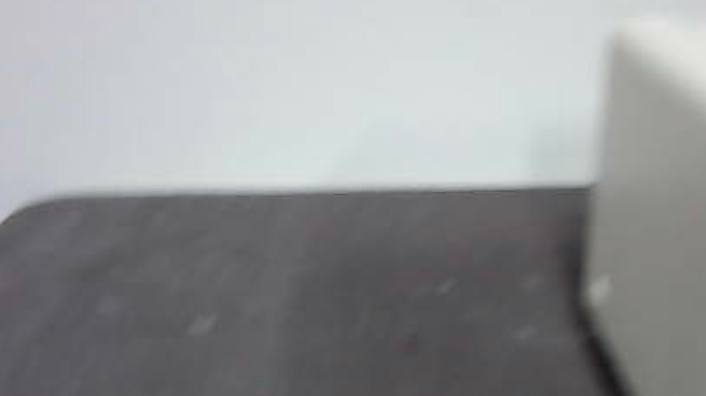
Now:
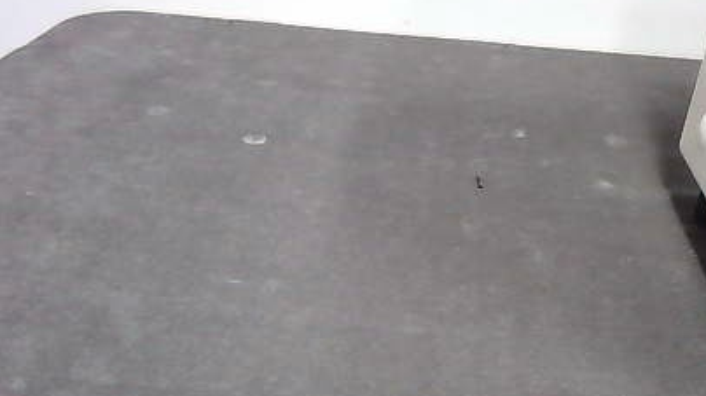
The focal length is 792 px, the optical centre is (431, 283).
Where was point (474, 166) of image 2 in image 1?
[405, 328]
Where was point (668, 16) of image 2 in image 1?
[570, 151]
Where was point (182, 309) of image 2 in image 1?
out of view
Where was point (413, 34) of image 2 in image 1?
[341, 188]
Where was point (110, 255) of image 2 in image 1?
out of view
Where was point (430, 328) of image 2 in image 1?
out of view
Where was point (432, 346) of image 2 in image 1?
out of view
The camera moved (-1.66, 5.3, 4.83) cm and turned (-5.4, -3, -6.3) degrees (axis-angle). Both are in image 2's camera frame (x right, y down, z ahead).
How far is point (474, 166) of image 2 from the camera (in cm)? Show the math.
Same point in image 1: (405, 328)
Lens distortion: small
With the camera's turn undone = (405, 328) rotated by (5.4, 3, 6.3) degrees = (446, 253)
Disparity in y = 253 - 166 = 87 px
Pixels from centre = 253 - 283 = -30 px
Depth = (focal length × move down - pixels from centre × move ahead) / disparity = (792 × 5.3 - (-30) × 4.83) / 87 = (4197.6 - (-144.9)) / 87 = 4342.5 / 87 = 49.9 cm
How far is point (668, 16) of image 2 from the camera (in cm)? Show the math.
Same point in image 1: (570, 151)
Lens distortion: small
With the camera's turn undone = (570, 151) rotated by (5.4, 3, 6.3) degrees = (635, 90)
Disparity in y = 90 - 16 = 74 px
Pixels from centre = 90 - 283 = -193 px
Depth = (focal length × move down - pixels from centre × move ahead) / disparity = (792 × 5.3 - (-193) × 4.83) / 74 = (4197.6 - (-932.19)) / 74 = 5129.79 / 74 = 69.3 cm
